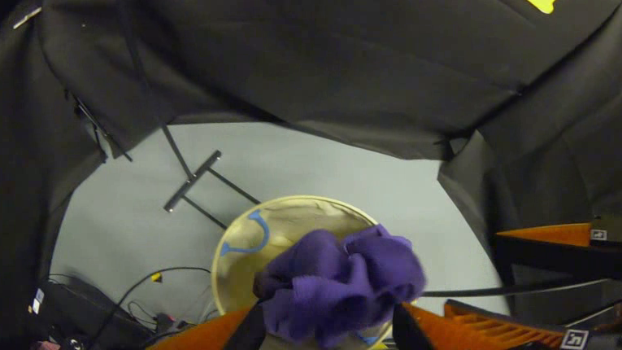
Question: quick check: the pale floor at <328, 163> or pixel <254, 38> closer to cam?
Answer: pixel <254, 38>

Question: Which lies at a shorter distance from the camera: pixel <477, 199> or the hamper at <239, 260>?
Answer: the hamper at <239, 260>

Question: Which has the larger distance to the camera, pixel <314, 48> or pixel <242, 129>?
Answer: pixel <242, 129>

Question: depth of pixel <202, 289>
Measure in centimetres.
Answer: 77.1 centimeters

